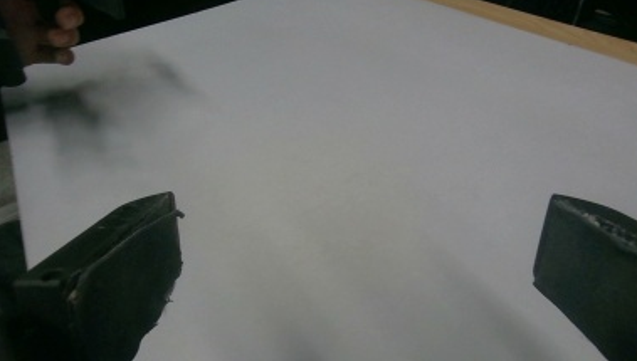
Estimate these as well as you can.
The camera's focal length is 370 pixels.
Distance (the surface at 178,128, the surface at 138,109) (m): 0.059
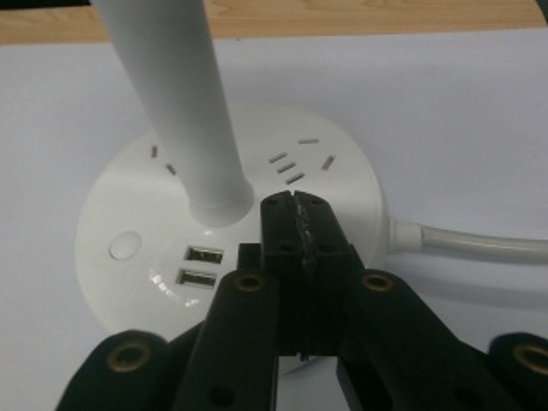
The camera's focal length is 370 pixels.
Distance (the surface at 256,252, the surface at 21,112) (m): 0.225
